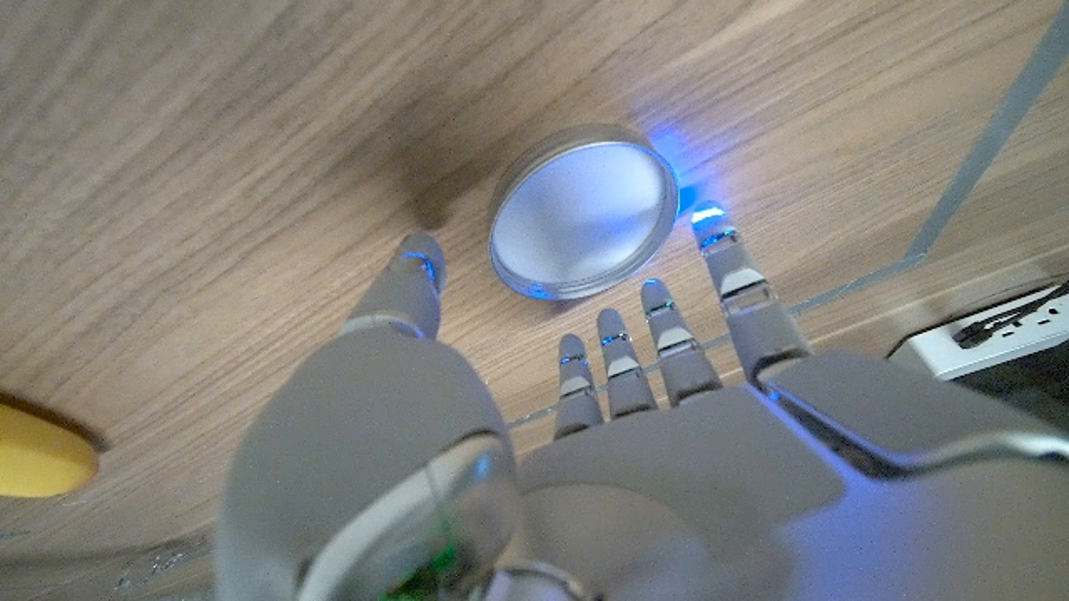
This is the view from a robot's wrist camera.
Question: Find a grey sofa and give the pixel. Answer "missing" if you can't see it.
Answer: missing

